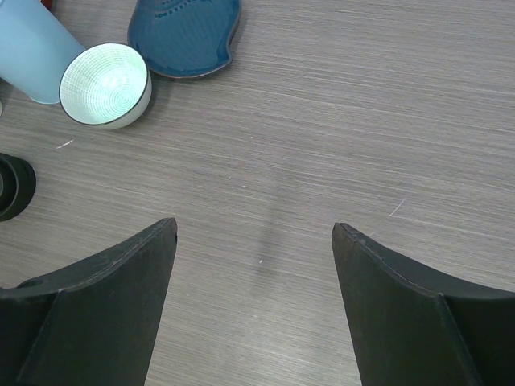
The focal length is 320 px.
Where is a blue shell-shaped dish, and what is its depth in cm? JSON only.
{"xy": [181, 36], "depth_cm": 42.4}
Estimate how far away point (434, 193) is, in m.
0.35
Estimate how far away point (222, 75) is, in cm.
42.4
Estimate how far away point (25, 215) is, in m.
0.40
